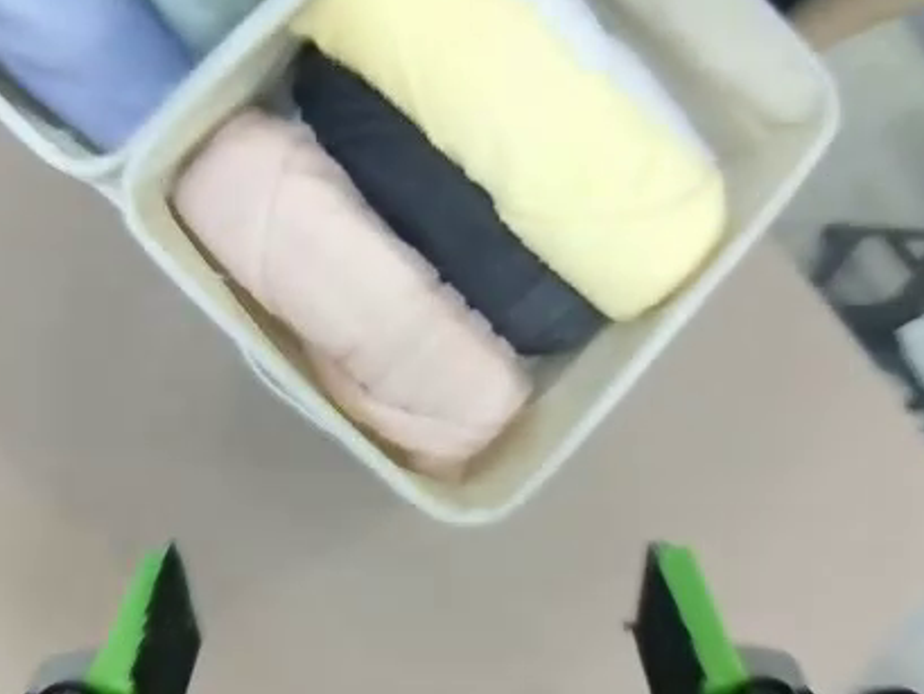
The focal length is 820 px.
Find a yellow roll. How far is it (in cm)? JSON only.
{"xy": [586, 175], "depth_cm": 34.6}
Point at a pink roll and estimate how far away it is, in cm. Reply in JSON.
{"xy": [414, 367], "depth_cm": 39.7}
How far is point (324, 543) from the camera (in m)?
0.47
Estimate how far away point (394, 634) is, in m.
0.48
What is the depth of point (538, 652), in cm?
48.4
